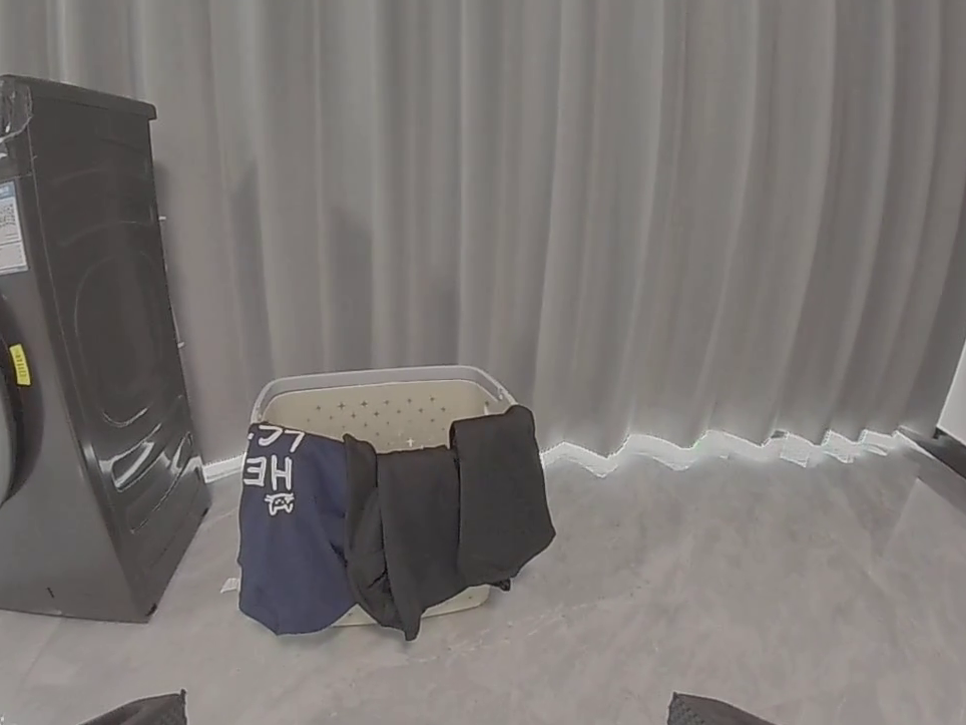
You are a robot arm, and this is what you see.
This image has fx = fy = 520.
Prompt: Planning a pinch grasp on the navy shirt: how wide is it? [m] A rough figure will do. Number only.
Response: 0.14

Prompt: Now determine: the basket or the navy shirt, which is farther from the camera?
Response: basket

